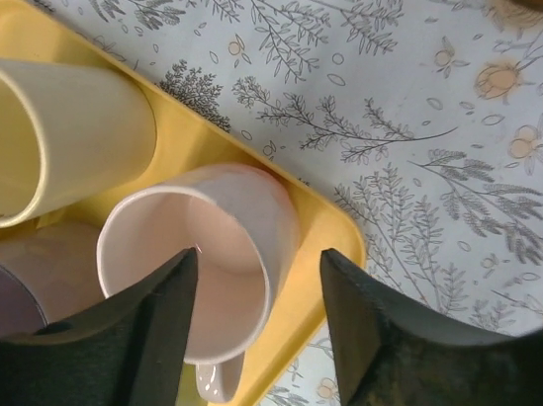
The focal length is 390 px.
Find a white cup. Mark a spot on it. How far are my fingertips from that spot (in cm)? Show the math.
Where the fingertips would meet: pixel (258, 256), depth ≈ 14.9 cm
White cup: pixel (229, 210), depth ≈ 16.0 cm
Ahead = object depth - fingertip depth = 16.0 - 14.9 = 1.1 cm
Right of the fingertips ≈ -1.2 cm
Down from the fingertips ≈ -1.7 cm
Total distance = √(ahead² + right² + down²) = √(1.1² + (-1.2)² + (-1.7)²) = 2.4 cm
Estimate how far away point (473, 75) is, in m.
0.203
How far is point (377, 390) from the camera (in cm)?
8.0
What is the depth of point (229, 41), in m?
0.232
